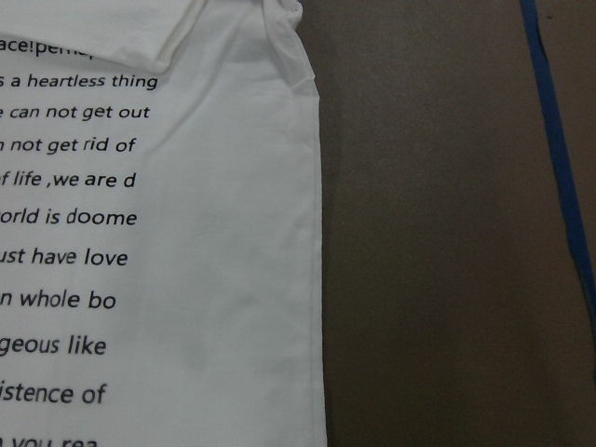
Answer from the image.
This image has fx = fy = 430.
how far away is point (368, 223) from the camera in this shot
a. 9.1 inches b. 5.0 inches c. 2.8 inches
a
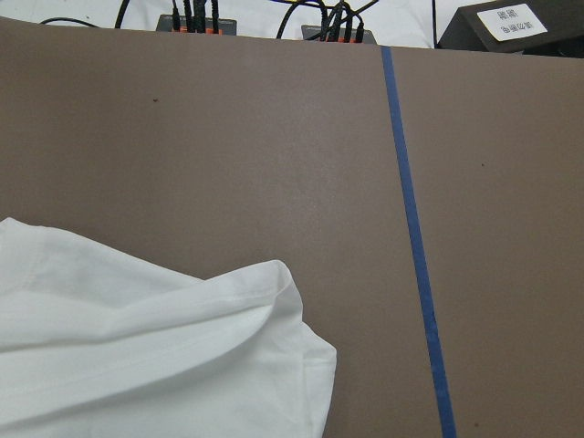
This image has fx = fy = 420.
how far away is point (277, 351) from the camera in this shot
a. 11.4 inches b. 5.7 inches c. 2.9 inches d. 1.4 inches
a
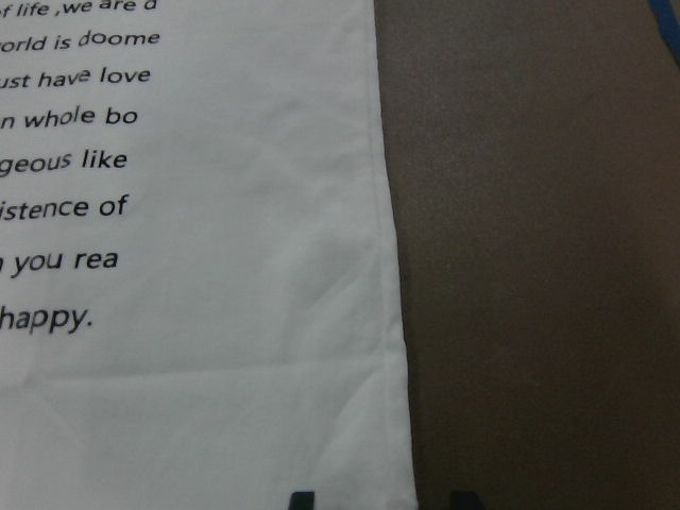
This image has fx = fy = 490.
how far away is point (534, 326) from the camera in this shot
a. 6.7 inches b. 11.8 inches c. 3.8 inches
a
